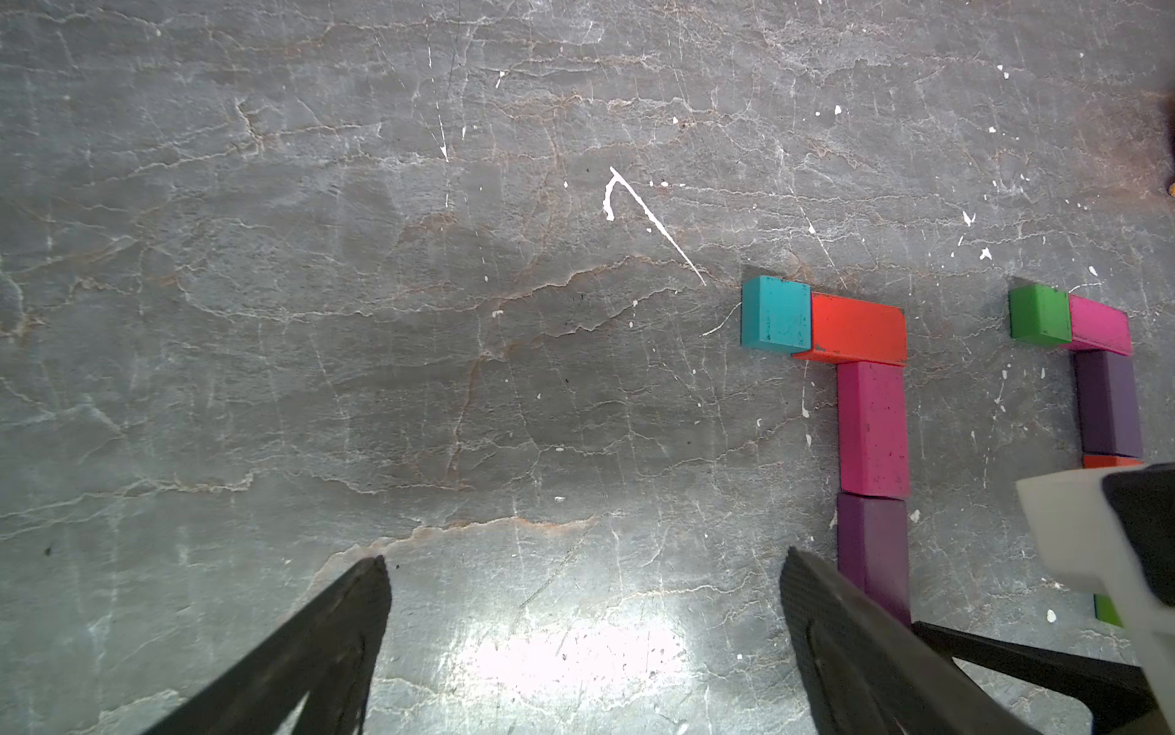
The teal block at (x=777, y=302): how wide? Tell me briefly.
About 3 cm.
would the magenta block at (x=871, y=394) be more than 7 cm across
no
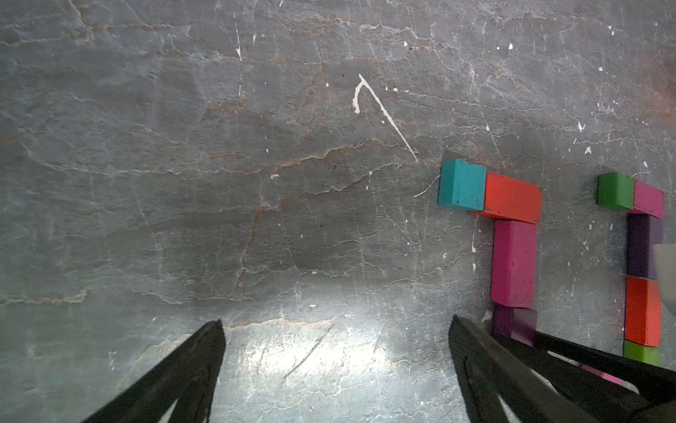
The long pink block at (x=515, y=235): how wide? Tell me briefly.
About 3 cm.
